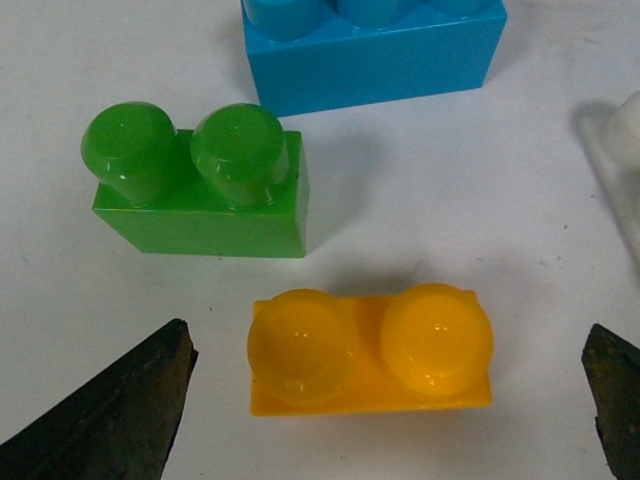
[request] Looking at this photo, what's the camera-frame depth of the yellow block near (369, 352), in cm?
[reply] about 12.2 centimeters
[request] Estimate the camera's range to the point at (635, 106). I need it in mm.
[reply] about 170 millimeters
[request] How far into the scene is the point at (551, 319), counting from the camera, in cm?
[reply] about 16.5 centimeters
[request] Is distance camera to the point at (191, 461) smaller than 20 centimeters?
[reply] yep
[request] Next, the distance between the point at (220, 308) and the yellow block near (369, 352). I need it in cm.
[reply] about 7.0 centimeters
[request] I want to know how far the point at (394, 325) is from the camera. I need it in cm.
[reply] about 11.1 centimeters
